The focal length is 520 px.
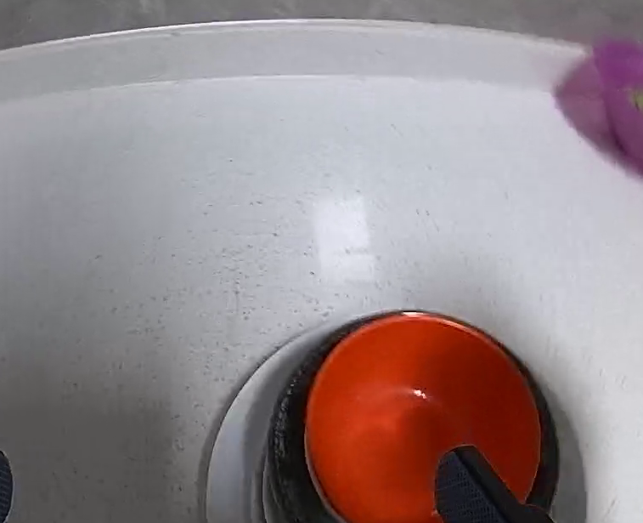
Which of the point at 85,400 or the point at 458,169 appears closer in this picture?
the point at 85,400

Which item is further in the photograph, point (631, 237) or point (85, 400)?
point (631, 237)

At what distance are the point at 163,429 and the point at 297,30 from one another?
0.407m

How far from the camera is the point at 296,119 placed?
487 mm

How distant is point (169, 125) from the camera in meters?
0.471

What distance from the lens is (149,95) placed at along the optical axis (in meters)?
0.490

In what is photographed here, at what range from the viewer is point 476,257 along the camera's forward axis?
427mm

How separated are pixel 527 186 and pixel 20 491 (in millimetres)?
500

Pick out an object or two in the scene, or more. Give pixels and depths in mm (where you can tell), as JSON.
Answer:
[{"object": "dark patterned bowl", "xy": [283, 463]}, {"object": "orange bowl", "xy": [409, 428], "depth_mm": 284}, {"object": "white plate", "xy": [239, 522], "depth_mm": 299}]

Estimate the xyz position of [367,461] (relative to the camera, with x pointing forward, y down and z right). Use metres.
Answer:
(0.271, 0.108, 0.028)

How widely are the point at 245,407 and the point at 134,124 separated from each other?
295mm

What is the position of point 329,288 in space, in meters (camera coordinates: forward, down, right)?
(0.397, 0.020, 0.006)

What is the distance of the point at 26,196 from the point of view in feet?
1.368

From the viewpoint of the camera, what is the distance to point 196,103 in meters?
0.489

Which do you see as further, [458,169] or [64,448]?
[458,169]

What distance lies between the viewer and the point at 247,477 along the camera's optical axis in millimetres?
316

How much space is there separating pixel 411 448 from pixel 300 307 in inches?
5.73

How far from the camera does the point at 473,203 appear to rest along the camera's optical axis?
0.457 metres
